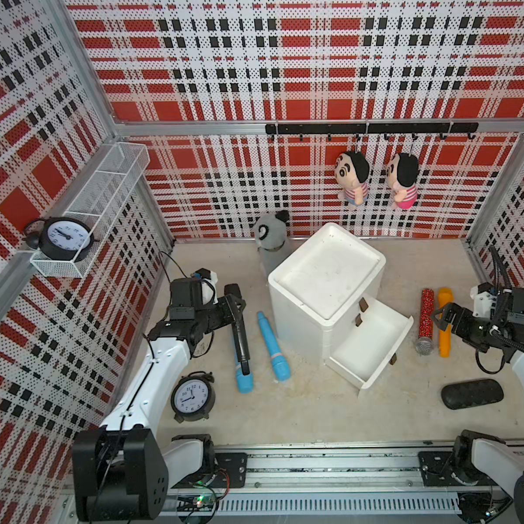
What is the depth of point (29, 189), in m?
0.655
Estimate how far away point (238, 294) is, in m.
0.854
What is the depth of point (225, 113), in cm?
90.2
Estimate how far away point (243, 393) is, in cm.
86.2
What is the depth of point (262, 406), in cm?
85.2
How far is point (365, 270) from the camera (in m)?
0.828
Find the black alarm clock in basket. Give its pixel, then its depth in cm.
(66, 239), 65.2 cm
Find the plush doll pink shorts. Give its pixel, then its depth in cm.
(403, 170), 95.6 cm
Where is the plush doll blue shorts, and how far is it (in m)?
(352, 168), 0.929 m
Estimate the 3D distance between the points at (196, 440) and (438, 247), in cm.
102.9
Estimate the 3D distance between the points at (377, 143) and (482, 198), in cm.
45.7
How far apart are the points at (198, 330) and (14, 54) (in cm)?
64.8
